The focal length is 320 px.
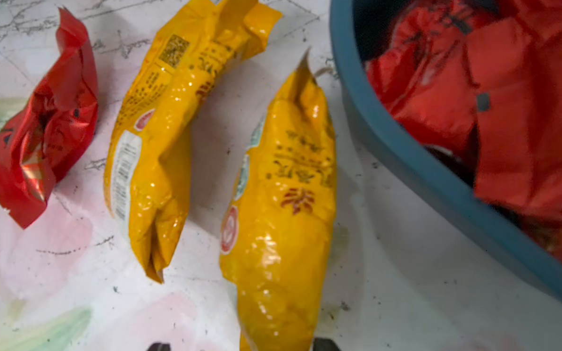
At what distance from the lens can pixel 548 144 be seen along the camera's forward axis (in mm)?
98

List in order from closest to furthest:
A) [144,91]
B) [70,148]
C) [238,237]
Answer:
[238,237], [144,91], [70,148]

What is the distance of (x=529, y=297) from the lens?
0.490 feet

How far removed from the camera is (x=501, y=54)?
0.11 meters

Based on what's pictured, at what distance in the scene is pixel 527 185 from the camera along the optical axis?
0.10 meters

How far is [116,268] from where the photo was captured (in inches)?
6.04

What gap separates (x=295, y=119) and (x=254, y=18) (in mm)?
46

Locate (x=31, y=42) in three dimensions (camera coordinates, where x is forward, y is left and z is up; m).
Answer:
(0.166, 0.146, 0.072)

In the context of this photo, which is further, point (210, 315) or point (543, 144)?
point (210, 315)

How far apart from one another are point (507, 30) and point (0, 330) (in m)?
0.26

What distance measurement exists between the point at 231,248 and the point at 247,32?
7.5cm

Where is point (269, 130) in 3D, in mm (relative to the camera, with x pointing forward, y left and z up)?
(103, 4, 13)

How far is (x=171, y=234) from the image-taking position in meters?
0.12

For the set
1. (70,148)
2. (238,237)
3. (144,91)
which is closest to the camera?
(238,237)

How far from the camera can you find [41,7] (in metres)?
0.17

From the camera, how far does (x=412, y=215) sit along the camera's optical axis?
0.15 m

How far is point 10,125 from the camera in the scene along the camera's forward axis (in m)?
0.14

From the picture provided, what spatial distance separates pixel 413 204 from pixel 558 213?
0.06m

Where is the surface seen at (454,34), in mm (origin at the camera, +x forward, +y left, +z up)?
(122, -60, 46)

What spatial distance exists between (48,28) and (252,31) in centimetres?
13.4

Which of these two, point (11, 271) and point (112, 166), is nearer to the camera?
point (112, 166)

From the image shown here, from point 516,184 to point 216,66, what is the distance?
3.72 inches

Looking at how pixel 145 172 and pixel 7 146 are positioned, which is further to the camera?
pixel 7 146
